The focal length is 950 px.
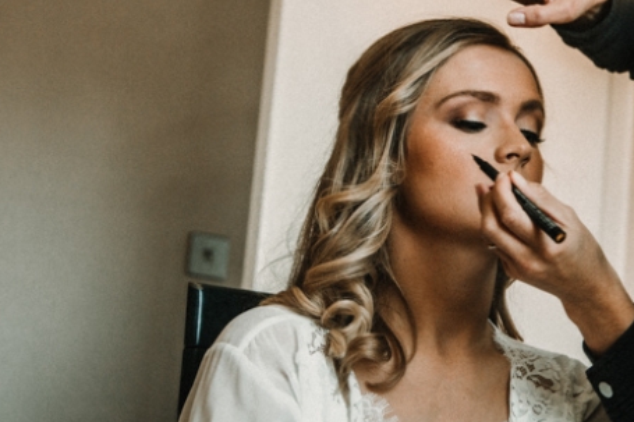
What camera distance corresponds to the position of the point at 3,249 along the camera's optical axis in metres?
0.79

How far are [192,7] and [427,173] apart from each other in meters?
0.38

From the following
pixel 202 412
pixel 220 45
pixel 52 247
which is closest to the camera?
pixel 202 412

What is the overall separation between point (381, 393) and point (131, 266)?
0.96 feet

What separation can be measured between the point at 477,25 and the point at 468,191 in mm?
141

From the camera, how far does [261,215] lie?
3.47 feet

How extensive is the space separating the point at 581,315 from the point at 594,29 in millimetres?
196

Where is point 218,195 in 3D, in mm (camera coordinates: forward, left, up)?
(1054, 104, 18)

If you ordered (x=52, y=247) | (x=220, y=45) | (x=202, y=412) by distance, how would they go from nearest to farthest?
(x=202, y=412) → (x=52, y=247) → (x=220, y=45)

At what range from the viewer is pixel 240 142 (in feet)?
3.54

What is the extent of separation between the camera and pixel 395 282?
2.45 ft

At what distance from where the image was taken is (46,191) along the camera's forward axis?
813 mm

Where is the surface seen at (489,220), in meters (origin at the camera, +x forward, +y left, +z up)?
(0.61, -0.11, -0.01)

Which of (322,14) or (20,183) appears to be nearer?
(20,183)

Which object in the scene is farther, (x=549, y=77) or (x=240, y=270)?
(x=240, y=270)

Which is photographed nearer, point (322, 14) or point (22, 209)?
point (22, 209)

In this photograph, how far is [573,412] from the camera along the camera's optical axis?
0.70 m

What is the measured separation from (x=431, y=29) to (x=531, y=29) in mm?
130

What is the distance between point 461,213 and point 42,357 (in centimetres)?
35

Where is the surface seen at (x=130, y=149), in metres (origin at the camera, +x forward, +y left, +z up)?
(0.88, 0.16, 0.06)

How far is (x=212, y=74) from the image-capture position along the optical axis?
40.3 inches

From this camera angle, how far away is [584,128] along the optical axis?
0.77m

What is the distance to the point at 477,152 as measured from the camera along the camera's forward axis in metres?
0.69
